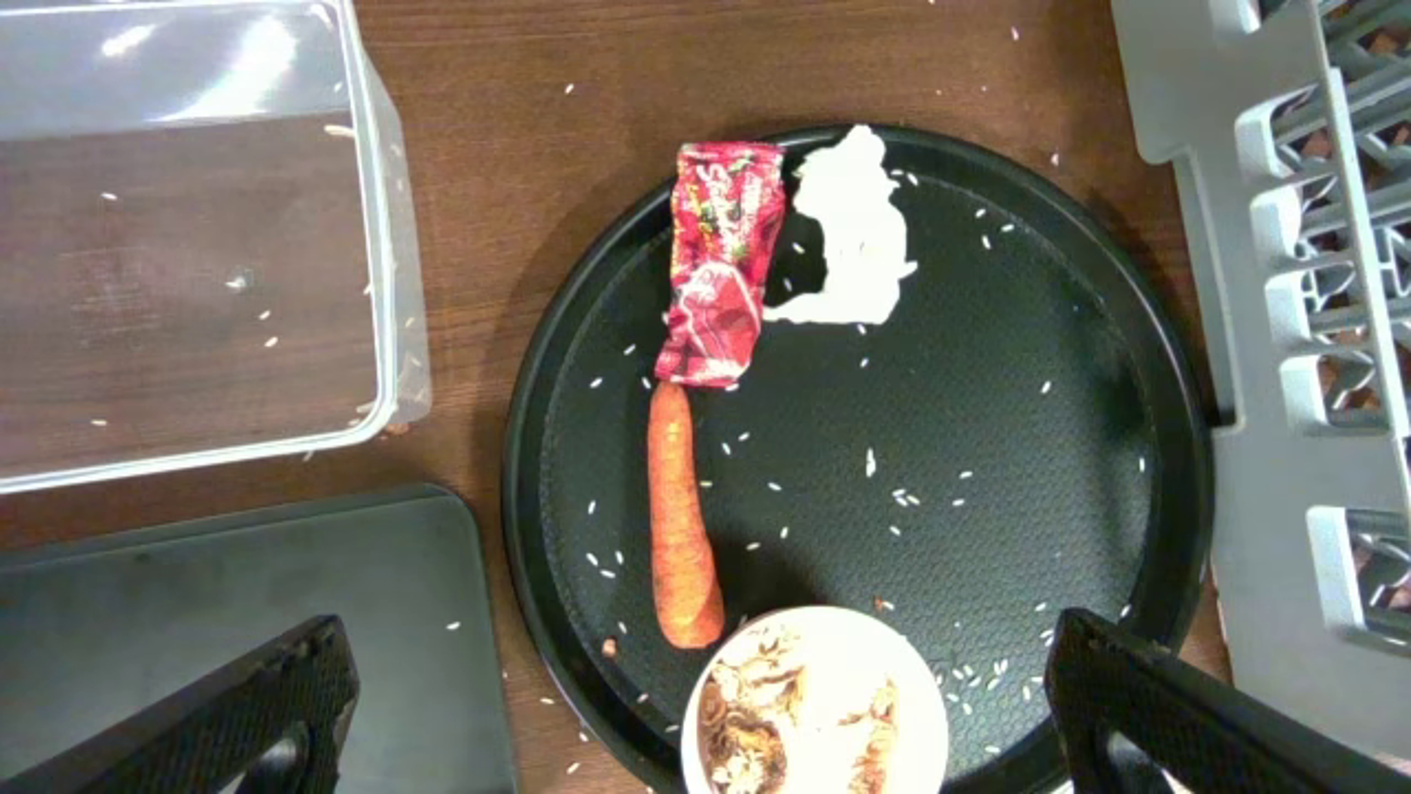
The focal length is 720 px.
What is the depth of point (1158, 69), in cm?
38.2
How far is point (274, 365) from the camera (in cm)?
35.1
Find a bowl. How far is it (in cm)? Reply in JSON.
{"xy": [849, 640], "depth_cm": 34.5}
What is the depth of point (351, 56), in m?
0.269
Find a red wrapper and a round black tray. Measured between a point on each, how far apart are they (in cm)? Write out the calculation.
Red wrapper: at (728, 197), depth ~ 35.0 cm
Round black tray: at (1021, 387), depth ~ 38.4 cm
Offset across the image ~ 18.3 cm
Depth offset = 38.4 - 35.0 = 3.4 cm
Straight-line distance = sqrt(offset across the image**2 + depth offset**2) = sqrt(18.3**2 + 3.4**2) = 18.6 cm
